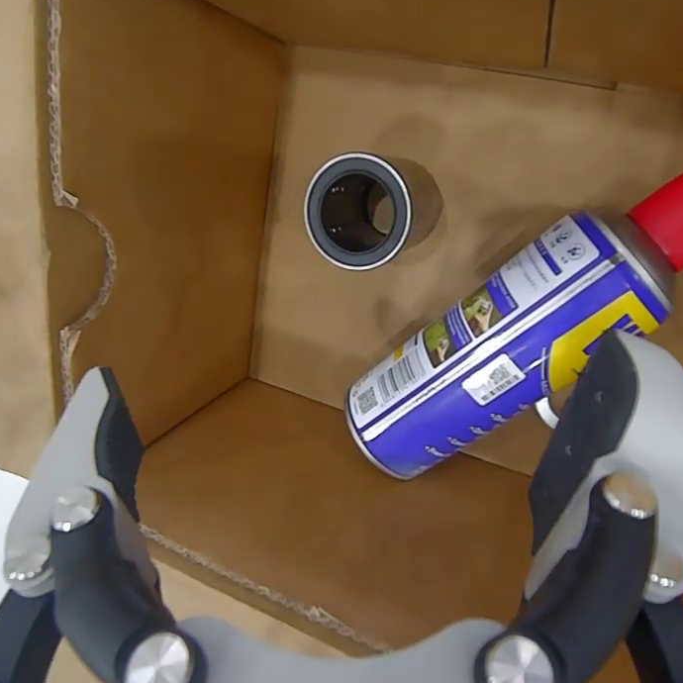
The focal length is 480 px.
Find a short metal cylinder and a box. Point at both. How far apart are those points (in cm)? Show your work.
Short metal cylinder: at (368, 208), depth: about 25.9 cm
Box: at (104, 92), depth: about 17.1 cm
Offset in the image plane: about 10.1 cm
Depth offset = 25.9 - 17.1 = 8.8 cm
Total distance = sqrt(offset in the image plane^2 + depth offset^2) = sqrt(10.1^2 + 8.8^2) = 13.4 cm
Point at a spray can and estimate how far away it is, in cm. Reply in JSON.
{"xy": [522, 335], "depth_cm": 20.6}
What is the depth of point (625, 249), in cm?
18.3
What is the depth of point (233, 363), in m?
0.318
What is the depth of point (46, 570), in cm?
7.6
